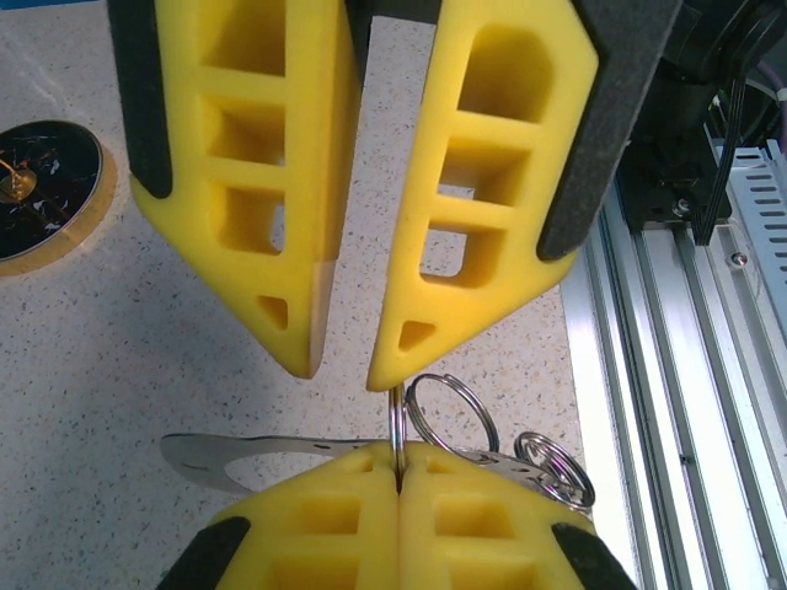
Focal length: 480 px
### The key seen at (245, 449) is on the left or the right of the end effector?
left

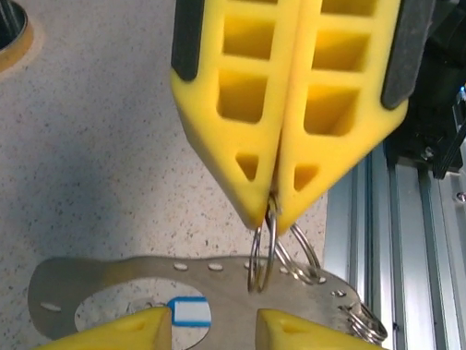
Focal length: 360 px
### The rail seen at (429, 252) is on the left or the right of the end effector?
right

